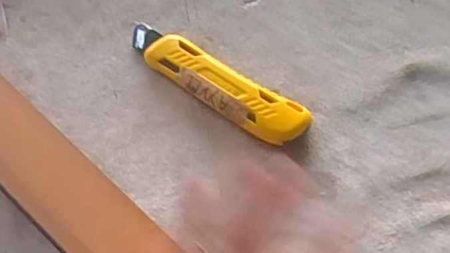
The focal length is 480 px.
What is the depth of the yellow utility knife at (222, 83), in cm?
35.0
